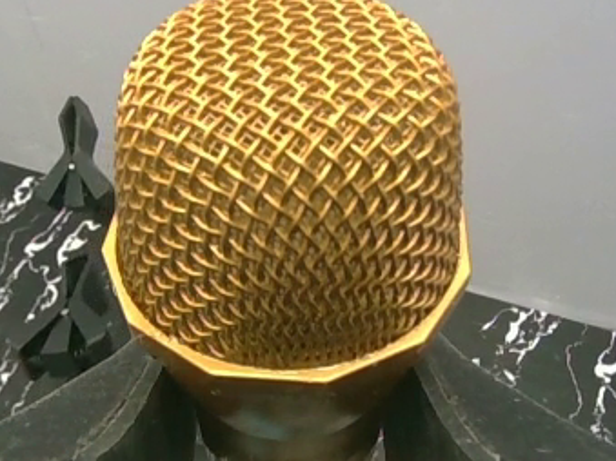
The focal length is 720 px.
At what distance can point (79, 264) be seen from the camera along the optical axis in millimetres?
401

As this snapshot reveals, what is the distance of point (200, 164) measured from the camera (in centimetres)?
8.4

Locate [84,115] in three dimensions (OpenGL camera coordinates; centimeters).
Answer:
(-15.6, 8.1, -49.5)

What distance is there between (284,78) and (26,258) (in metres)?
0.771

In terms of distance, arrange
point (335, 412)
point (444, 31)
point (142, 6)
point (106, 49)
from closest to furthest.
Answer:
point (335, 412) → point (444, 31) → point (142, 6) → point (106, 49)

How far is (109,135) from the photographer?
0.762 meters

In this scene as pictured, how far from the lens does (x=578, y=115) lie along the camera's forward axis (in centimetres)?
51.7

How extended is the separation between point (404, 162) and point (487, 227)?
58.2 cm

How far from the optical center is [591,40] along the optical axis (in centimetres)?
46.8

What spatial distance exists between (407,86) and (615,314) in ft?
2.149

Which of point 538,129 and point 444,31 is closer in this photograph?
point 444,31

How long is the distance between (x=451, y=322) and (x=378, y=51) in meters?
0.633

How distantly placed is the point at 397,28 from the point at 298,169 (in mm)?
27

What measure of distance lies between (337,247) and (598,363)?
2.111 feet

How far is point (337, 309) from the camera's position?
9.1cm

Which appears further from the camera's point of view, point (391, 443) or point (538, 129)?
point (538, 129)

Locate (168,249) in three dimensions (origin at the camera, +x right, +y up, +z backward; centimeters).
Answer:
(-1.8, -0.2, -9.0)

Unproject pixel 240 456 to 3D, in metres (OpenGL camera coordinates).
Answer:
(-0.011, -0.037, -0.116)

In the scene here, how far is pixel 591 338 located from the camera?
677 millimetres

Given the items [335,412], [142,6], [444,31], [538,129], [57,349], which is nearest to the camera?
[335,412]

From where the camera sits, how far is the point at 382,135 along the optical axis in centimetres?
8.4

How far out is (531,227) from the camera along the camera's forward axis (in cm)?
62.7

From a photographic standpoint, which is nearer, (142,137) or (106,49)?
(142,137)
